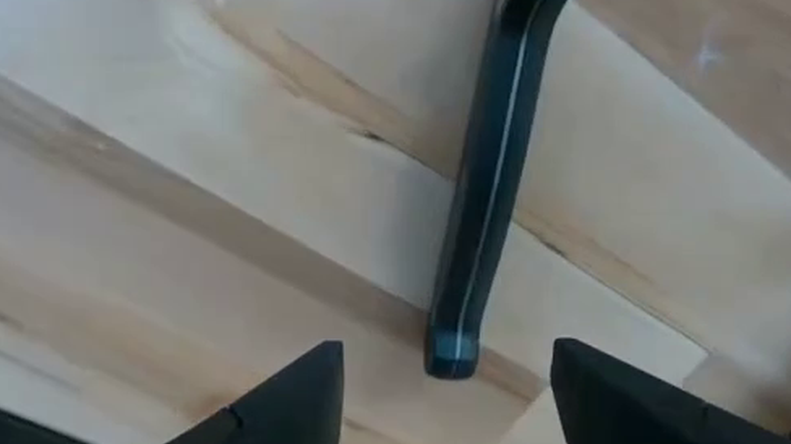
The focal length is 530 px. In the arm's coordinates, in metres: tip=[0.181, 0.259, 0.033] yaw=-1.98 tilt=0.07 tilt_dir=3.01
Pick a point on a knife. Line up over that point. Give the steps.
Knife: pixel (487, 187)
Going straight down, the gripper lands at: (447, 292)
Offset right in the picture: about 0.008 m
Offset up in the picture: about 0.027 m
Picture right, in the arm's axes = (cos(yaw), sin(yaw)) = (cos(-1.98), sin(-1.98)) = (-0.398, -0.917)
Picture up, in the arm's axes = (-sin(yaw), cos(yaw)) = (0.917, -0.398)
Move = offset right * picture right + offset up * picture up = 0.008 * (-0.398, -0.917) + 0.027 * (0.917, -0.398) = (0.022, -0.018) m
Goal = tip + move = (0.181, 0.259) + (0.022, -0.018) = (0.203, 0.241) m
Distance to move = sqrt(0.022^2 + (-0.018)^2) = 0.028 m
Already lined up (within 0.02 m)? 0.028 >= 0.02, so no
